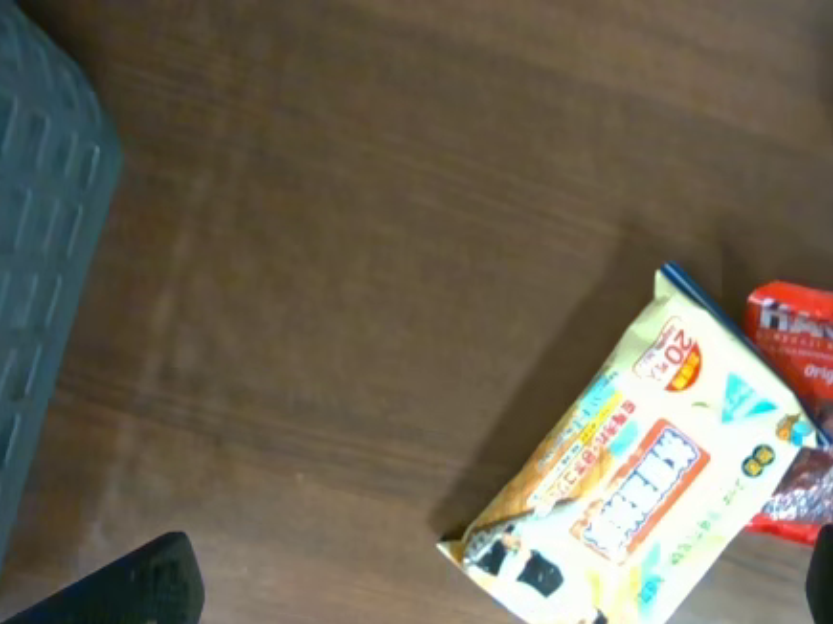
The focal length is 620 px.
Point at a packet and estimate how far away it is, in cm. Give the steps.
Position in the image: (653, 469)
Opposite edges: (520, 615), (748, 345)
Size in the image = sqrt((748 - 520)**2 + (615 - 345)**2) = 353 px
Physical size ~ 19.8 cm
Depth = focal length * physical size / size in the image = 620 * 19.8 / 353 = 34.8 cm
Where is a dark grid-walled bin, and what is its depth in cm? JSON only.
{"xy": [6, 146], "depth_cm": 23.7}
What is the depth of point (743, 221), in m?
0.387
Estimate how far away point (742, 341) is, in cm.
34.4
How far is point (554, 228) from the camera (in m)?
0.377
